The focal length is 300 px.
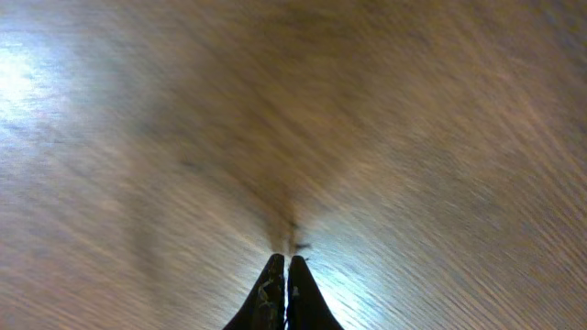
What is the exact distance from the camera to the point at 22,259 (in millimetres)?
103

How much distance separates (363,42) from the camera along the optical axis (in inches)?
3.26

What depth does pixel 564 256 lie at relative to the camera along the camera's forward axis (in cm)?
10.9

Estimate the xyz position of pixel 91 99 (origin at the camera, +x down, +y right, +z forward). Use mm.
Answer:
(-19, -59, 86)

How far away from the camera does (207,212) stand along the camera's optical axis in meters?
0.099

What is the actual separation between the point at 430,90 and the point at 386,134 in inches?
0.70

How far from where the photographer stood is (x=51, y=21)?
7.9cm

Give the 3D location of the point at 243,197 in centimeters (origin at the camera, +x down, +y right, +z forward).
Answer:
(1.0, -1.7, 9.7)

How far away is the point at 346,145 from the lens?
3.64 inches

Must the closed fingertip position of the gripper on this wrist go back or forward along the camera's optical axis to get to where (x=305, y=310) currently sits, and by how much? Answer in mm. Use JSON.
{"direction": "back", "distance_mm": 34}

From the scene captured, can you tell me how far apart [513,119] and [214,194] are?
97 millimetres

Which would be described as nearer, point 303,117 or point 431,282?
point 303,117

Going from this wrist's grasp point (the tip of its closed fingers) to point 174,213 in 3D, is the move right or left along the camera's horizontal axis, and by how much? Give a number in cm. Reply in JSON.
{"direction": "left", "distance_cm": 3.9}

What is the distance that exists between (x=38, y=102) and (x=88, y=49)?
2.3cm

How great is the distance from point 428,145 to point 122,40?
94 millimetres

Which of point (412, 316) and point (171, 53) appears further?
point (412, 316)

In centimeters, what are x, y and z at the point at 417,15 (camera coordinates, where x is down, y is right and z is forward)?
(-4.1, 3.4, 8.1)

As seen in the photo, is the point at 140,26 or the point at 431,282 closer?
the point at 140,26

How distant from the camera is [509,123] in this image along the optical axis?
9.1 centimetres

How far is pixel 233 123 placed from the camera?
8.9 cm

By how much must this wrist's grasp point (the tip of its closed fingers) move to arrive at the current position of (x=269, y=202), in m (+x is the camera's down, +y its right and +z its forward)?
(-0.022, -0.007, 0.003)

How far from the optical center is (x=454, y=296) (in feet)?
0.372

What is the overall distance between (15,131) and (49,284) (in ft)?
0.186

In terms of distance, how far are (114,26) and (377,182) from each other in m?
0.089

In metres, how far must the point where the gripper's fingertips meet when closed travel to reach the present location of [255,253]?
0.016
